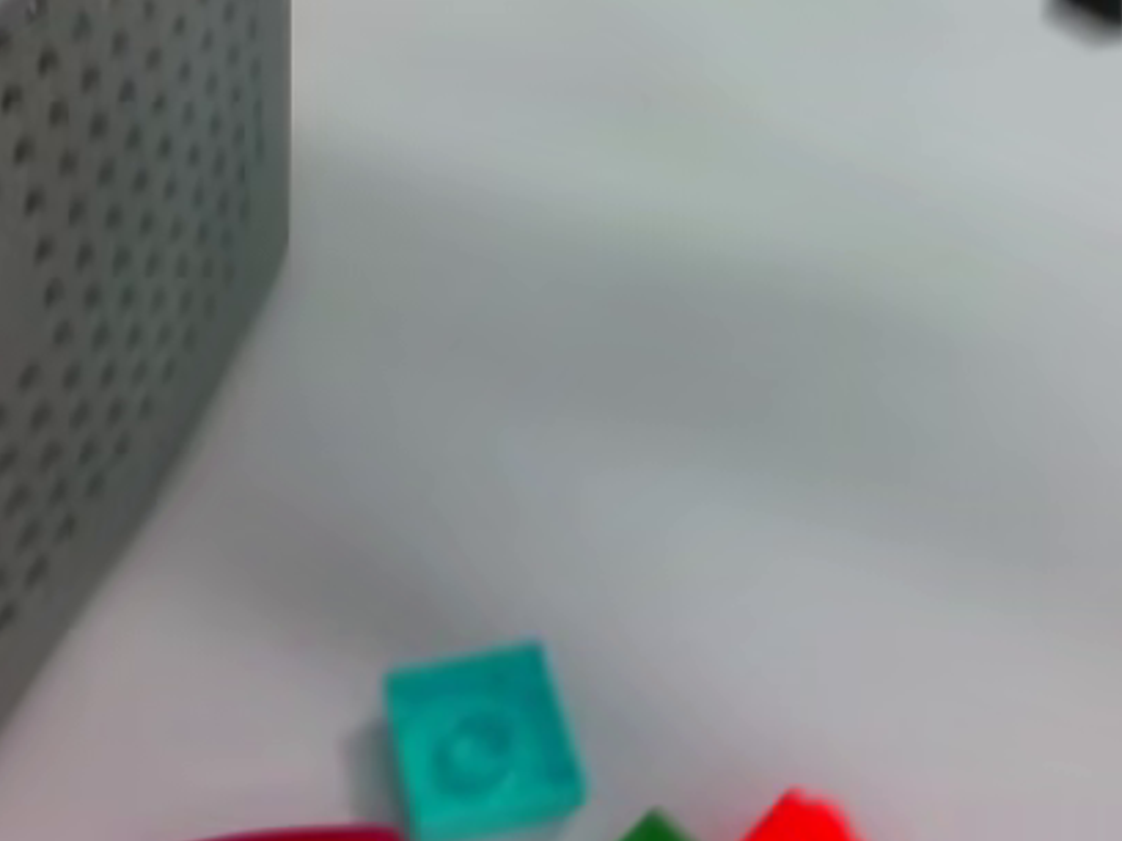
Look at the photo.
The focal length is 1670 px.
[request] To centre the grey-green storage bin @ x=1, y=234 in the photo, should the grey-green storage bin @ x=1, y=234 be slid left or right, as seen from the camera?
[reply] right
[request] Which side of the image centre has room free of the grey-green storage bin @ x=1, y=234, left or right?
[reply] right
